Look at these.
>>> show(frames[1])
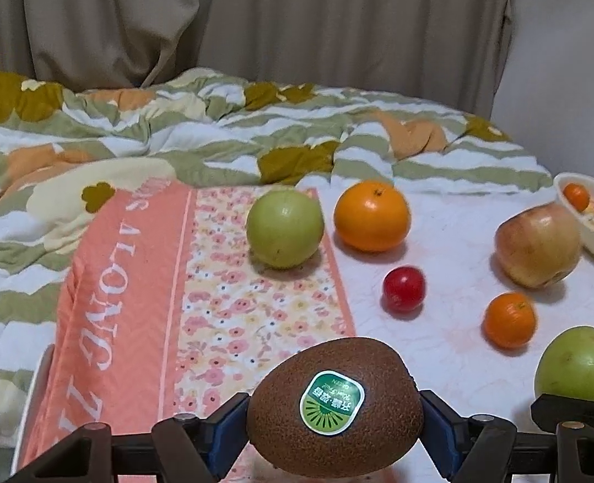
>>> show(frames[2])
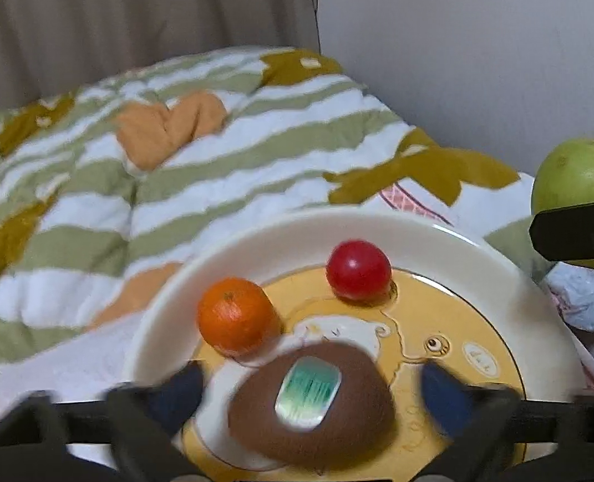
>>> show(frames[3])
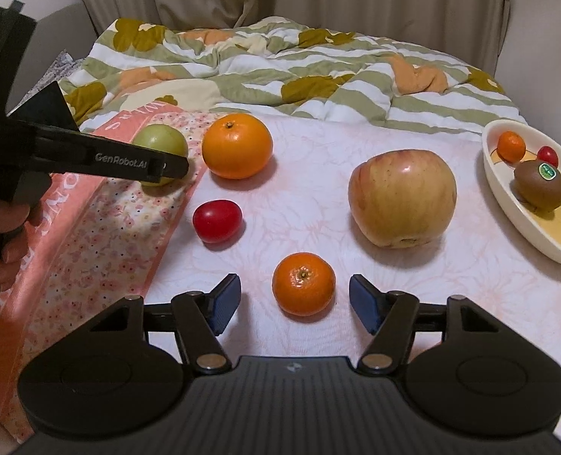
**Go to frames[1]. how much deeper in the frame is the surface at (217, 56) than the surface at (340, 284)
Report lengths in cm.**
103.6 centimeters.

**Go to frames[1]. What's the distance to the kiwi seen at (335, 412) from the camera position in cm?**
11.7 centimeters.

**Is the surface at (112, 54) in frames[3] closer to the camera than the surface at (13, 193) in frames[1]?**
Nope.

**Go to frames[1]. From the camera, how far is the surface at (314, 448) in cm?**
11.5 centimeters.

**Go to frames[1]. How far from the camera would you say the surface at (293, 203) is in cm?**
28.2 centimeters.

